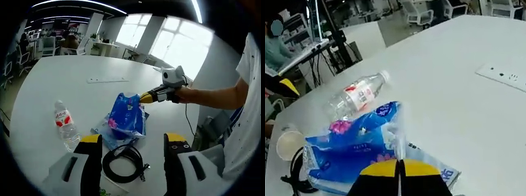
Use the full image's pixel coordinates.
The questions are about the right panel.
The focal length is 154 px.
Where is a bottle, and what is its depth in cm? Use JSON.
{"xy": [356, 96], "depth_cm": 31.8}
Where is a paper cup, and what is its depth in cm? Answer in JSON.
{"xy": [289, 141], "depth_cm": 24.7}
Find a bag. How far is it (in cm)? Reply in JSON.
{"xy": [349, 149], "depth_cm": 13.6}
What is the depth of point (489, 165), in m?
0.152
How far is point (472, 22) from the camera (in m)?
0.664
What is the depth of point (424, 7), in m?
2.983
